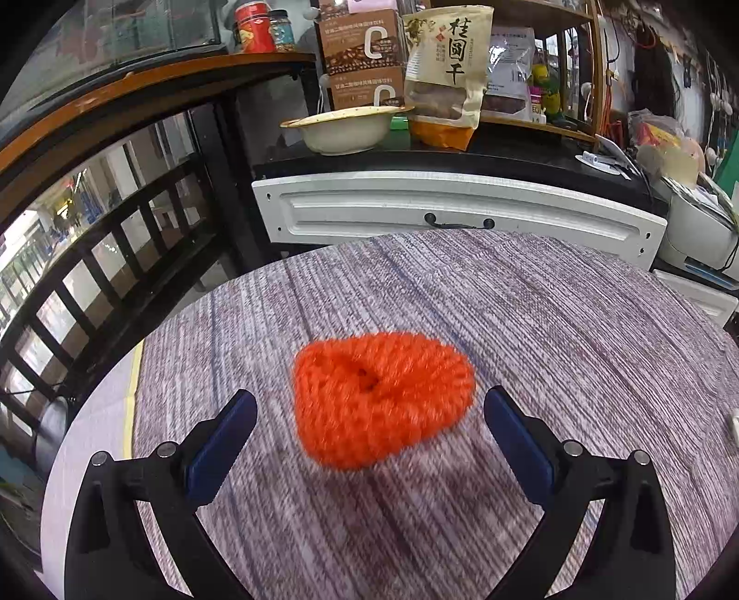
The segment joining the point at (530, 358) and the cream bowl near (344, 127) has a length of 401 millimeters.
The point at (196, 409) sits 153 millimeters from the camera.
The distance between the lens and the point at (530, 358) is 153 millimeters.
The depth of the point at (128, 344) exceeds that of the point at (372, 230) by 178 millimeters.
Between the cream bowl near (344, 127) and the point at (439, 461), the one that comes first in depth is the point at (439, 461).
